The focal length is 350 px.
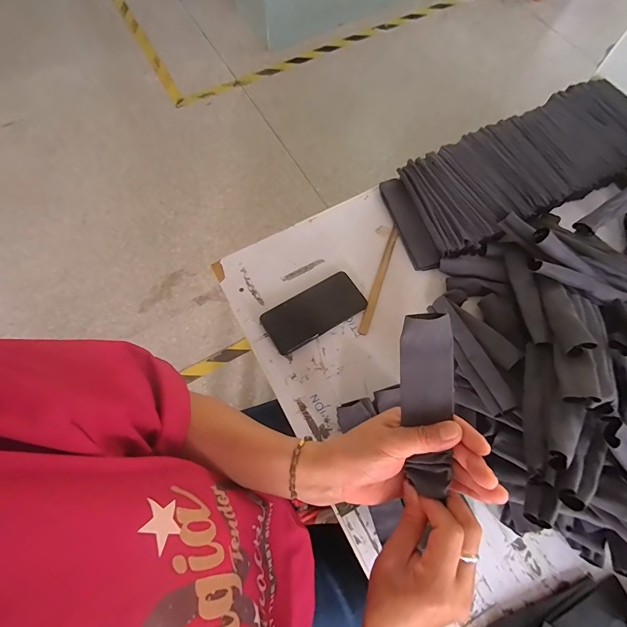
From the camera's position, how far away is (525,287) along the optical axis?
53.0 centimetres

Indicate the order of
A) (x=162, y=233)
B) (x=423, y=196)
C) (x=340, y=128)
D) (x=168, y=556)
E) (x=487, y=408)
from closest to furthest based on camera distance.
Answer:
(x=168, y=556), (x=487, y=408), (x=423, y=196), (x=162, y=233), (x=340, y=128)

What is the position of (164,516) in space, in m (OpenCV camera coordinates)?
(-0.103, 0.141, 0.246)

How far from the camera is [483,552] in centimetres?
47.1

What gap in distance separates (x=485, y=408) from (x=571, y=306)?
17.8 cm

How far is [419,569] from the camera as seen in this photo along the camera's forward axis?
0.855 feet

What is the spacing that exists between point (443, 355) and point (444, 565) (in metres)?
0.16

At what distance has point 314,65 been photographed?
6.381 feet

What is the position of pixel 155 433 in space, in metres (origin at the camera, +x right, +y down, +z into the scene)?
(-0.147, 0.112, 0.330)

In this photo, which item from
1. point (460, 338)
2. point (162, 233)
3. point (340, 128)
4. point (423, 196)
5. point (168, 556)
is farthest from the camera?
point (340, 128)

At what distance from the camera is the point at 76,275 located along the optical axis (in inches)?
59.04

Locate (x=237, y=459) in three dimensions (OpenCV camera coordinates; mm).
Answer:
(-74, 142, 344)

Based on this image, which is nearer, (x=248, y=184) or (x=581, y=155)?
(x=581, y=155)

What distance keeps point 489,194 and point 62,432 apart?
0.66 meters

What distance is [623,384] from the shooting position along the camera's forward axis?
458 millimetres

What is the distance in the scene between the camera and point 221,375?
134.2cm

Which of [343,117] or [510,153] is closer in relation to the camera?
[510,153]

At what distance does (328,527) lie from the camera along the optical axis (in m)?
0.60

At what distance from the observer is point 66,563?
0.19 metres

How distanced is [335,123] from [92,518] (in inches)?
76.56

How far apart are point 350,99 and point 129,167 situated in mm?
1179

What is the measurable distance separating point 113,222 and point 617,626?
1.98 m

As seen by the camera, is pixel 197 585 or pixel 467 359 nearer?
pixel 197 585
